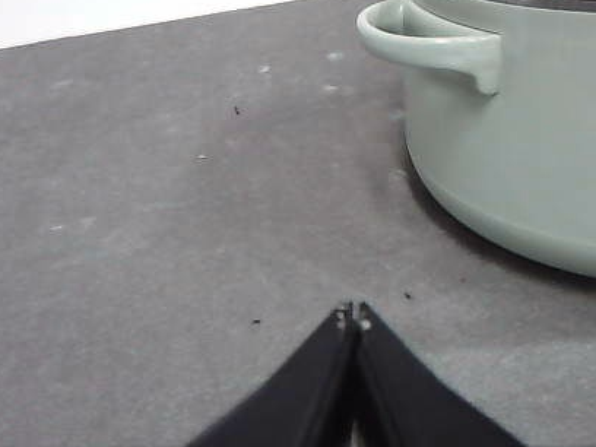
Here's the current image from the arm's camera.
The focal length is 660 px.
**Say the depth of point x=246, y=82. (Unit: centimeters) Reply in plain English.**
From the lens, point x=246, y=82 is about 56.6 cm away.

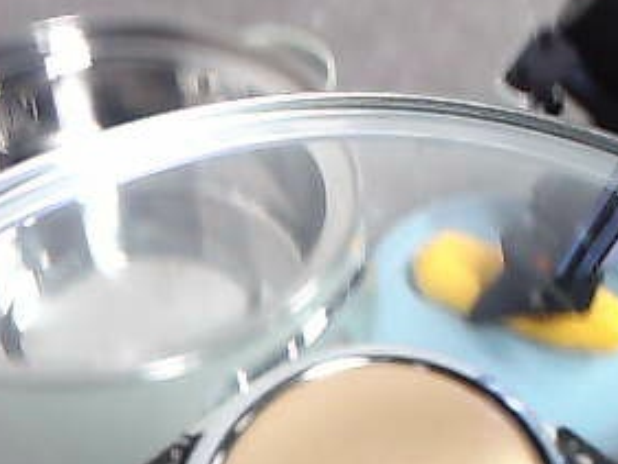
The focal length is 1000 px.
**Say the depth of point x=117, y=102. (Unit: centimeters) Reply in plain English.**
From the lens, point x=117, y=102 is about 57.1 cm away.

